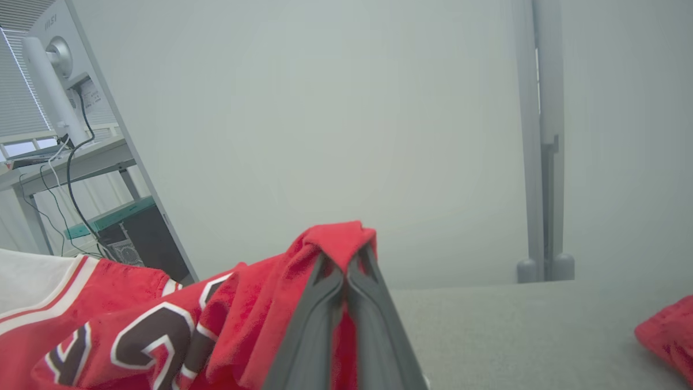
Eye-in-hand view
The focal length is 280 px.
At what distance from the camera does the point at [443, 8] appear, in cm?
=> 51.5
Where in the image do you see the monitor, and how far from the camera (in cm)?
=> [47, 59], 80.7 cm
How far away does the point at [401, 16] sit from the point where this was shot, in cm?
=> 53.6
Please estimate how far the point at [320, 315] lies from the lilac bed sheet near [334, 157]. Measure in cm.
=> lilac bed sheet not found
